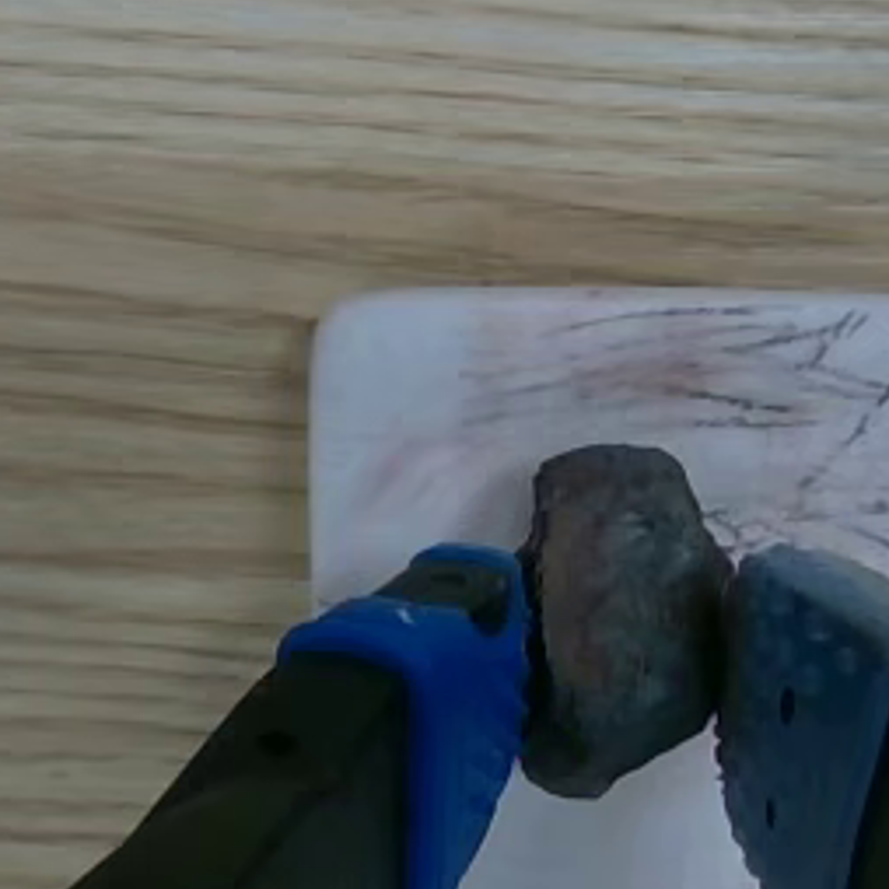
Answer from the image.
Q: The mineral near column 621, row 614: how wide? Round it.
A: 2 cm
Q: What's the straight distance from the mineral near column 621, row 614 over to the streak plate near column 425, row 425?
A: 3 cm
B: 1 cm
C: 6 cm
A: A: 3 cm
